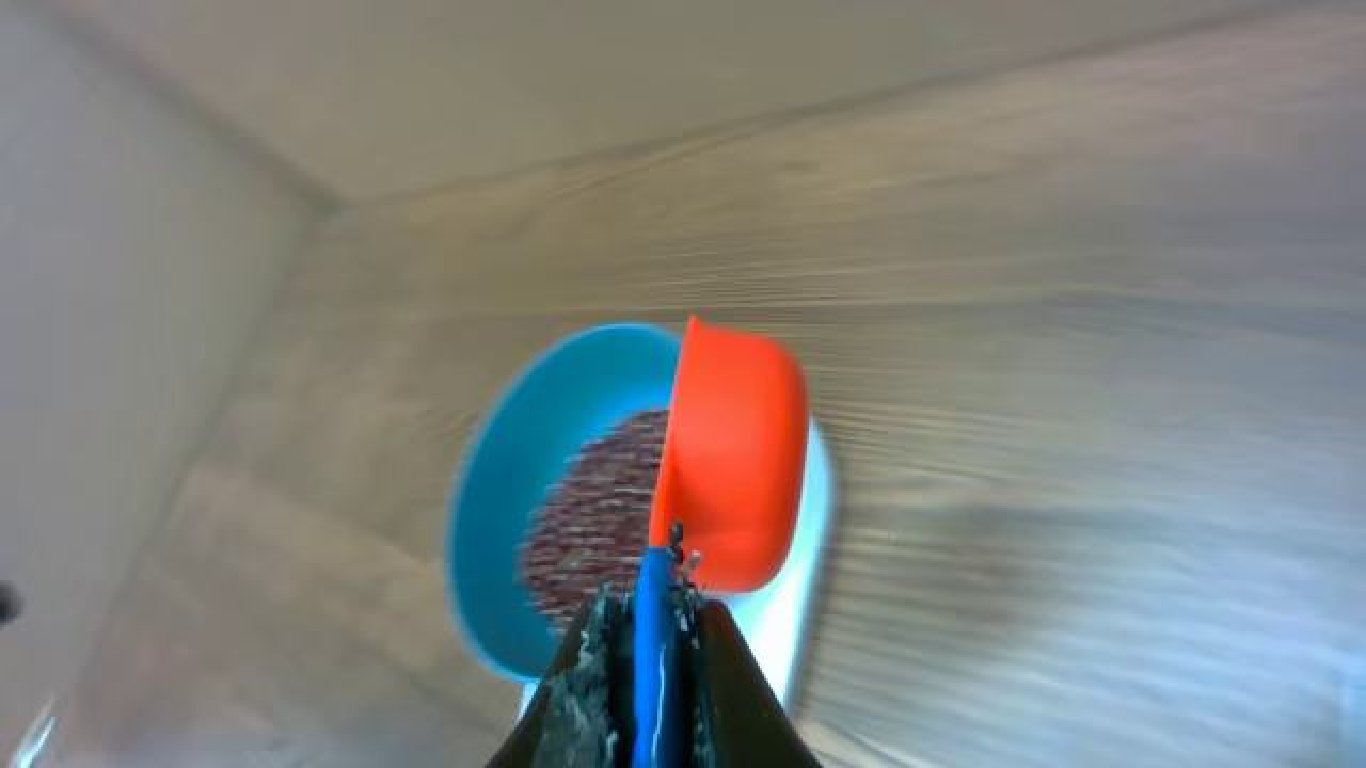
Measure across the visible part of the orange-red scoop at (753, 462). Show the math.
Physical size ≈ 2.9 cm
Edges: (665, 446), (801, 471)
Size in pixels = √((801 − 665)² + (471 − 446)²) = 138 px
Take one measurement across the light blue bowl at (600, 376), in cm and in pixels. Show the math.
Physical size ≈ 16.4 cm
Edges: (471, 643), (616, 325)
Size in pixels = √((616 − 471)² + (643 − 325)²) = 349 px
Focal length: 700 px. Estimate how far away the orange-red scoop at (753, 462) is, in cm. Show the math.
Distance from the camera = focal length × physical size ÷ size in pixels = 700 × 2.9 ÷ 138 = 14.7 cm
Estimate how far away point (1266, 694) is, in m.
0.234
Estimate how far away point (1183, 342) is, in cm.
29.3
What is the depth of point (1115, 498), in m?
0.283
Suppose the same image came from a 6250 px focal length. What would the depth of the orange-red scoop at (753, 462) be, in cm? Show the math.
Distance from the camera = focal length × physical size ÷ size in pixels = 6250 × 2.9 ÷ 138 = 131.3 cm
